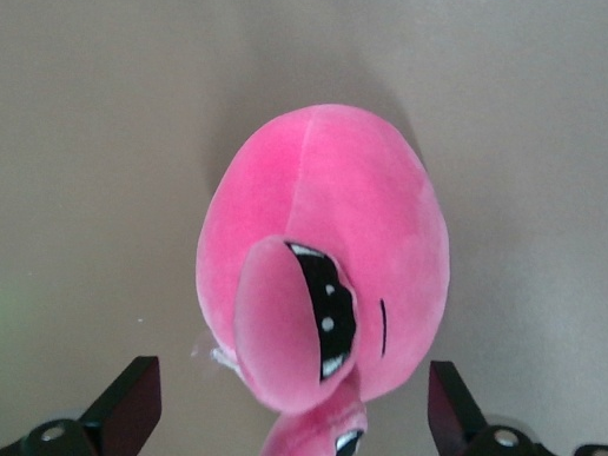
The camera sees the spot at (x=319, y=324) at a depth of 15.5 centimetres.
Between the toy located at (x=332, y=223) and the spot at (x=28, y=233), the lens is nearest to the toy located at (x=332, y=223).
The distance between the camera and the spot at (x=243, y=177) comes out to 22.8 centimetres.
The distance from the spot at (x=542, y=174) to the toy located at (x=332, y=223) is 16.3 centimetres.
